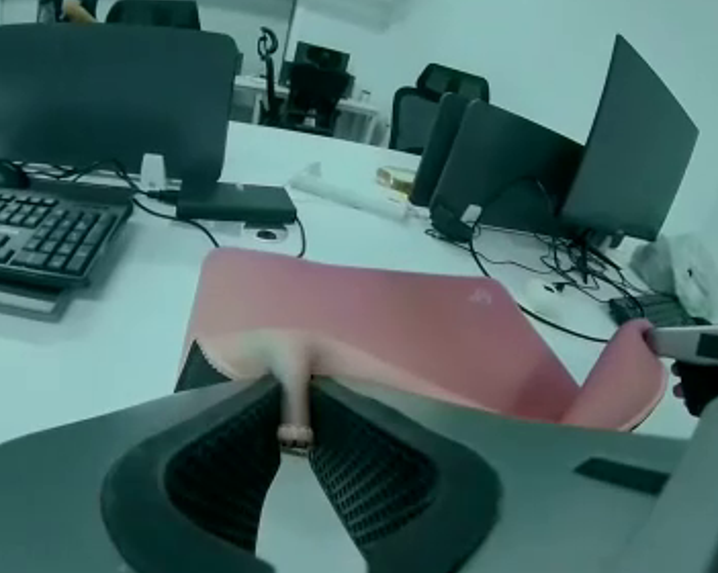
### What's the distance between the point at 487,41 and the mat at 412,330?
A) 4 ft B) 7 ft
B)

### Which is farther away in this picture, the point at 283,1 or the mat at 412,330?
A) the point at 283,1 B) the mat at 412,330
A)

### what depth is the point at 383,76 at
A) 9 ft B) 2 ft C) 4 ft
A)

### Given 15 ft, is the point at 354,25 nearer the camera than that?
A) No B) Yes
B)

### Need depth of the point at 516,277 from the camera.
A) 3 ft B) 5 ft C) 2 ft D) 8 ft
C)

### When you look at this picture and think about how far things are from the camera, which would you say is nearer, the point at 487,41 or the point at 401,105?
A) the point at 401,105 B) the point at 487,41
A)

